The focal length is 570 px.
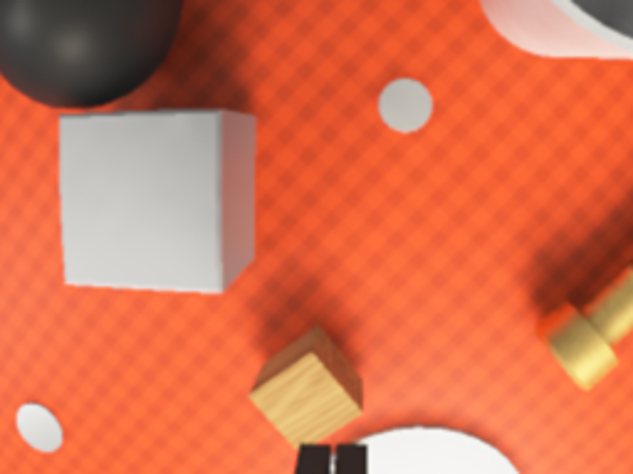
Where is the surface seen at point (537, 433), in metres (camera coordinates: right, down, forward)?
(0.088, 0.080, 0.207)

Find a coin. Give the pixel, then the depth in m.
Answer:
(404,104), 0.188 m

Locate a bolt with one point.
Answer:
[629,295]

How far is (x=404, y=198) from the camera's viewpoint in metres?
0.196

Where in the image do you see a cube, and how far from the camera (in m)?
(307, 388), 0.182 m

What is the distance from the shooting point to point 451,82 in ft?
0.616

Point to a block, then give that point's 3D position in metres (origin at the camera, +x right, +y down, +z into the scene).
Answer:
(157,198), at (-0.044, -0.010, 0.152)

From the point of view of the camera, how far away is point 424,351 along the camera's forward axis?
0.205 meters

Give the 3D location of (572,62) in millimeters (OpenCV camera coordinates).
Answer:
(91, -63, 182)

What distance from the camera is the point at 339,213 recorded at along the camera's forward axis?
199 millimetres

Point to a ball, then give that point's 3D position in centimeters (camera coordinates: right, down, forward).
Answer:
(80, 6), at (-6.3, -6.0, 13.3)

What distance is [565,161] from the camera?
18.9 centimetres

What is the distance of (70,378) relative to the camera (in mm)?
220

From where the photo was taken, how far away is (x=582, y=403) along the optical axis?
20.4cm

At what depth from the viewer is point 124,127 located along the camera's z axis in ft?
0.490
